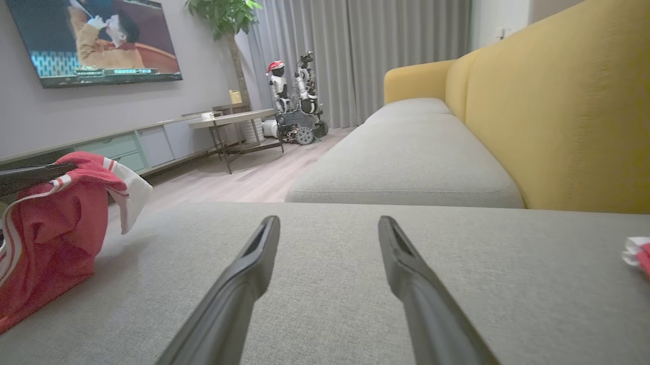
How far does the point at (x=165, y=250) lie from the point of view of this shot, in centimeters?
36.3 cm

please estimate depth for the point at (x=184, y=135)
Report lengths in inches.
92.3 in

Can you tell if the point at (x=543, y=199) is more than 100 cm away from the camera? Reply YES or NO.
NO

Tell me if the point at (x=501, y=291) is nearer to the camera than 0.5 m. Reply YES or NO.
YES

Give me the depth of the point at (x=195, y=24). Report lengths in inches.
110.8 in

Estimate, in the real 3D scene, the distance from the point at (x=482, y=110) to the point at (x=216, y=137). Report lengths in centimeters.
251.1 cm

